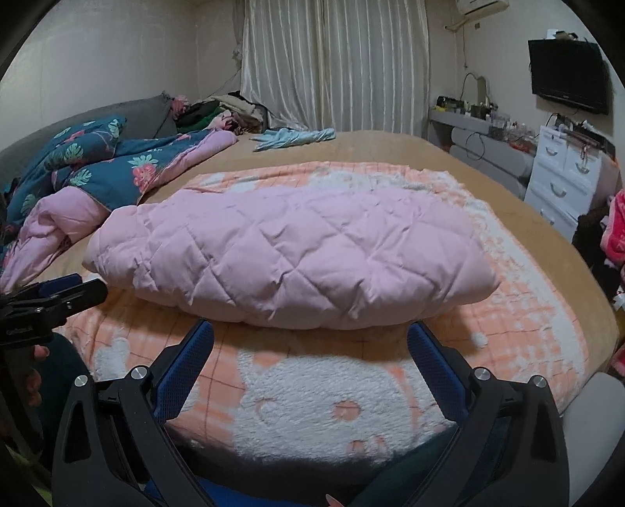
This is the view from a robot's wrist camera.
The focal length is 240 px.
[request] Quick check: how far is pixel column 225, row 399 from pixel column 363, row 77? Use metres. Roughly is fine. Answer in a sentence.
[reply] The 3D distance between pixel column 225, row 399 and pixel column 363, row 77 comes to 3.0m.
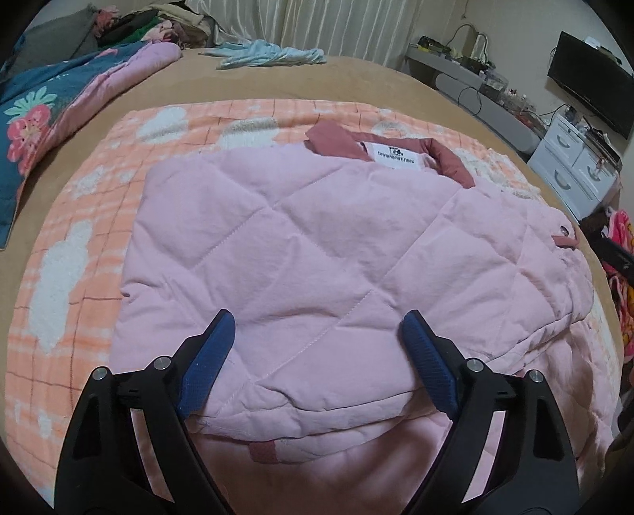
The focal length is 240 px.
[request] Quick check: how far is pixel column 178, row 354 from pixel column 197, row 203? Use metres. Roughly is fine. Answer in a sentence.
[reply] The 3D distance between pixel column 178, row 354 and pixel column 197, row 203 comes to 0.1m.
